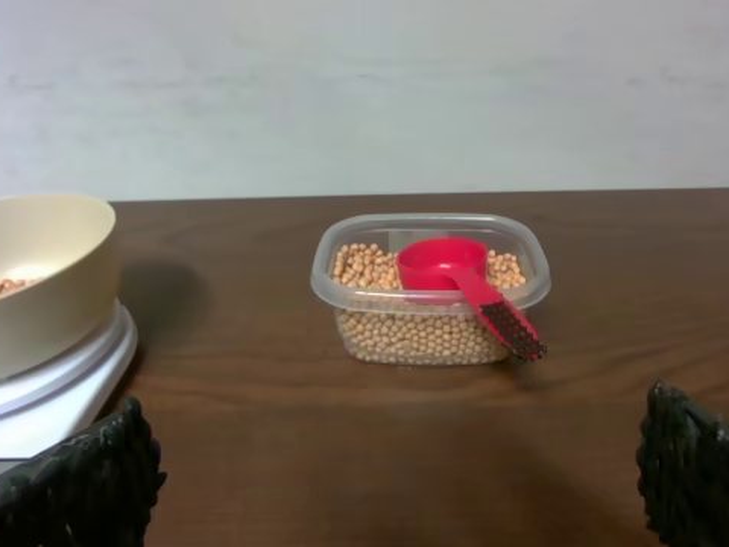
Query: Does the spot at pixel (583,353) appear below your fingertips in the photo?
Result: No.
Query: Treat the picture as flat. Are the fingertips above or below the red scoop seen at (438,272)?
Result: Below.
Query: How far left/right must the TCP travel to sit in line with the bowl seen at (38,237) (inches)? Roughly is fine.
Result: Left 11 in.
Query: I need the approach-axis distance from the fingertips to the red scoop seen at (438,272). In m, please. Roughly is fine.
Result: About 0.23 m.
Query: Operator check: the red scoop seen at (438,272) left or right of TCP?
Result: Right.
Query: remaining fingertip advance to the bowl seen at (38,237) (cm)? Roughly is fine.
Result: About 28 cm.
